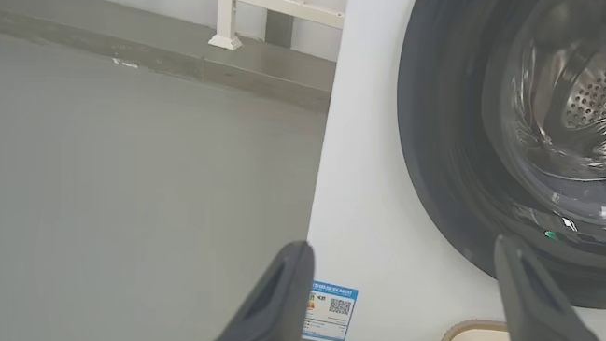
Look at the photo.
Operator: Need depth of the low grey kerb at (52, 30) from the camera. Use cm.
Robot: 128.4 centimetres.
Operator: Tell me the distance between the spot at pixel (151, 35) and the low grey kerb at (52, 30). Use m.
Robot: 0.223 metres.
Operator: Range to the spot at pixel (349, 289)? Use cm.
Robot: 57.4 centimetres.
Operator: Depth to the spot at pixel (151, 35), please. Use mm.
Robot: 1292 millimetres.
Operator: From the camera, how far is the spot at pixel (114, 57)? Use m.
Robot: 1.305 metres.
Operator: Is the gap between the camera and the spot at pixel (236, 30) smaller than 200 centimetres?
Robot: Yes.
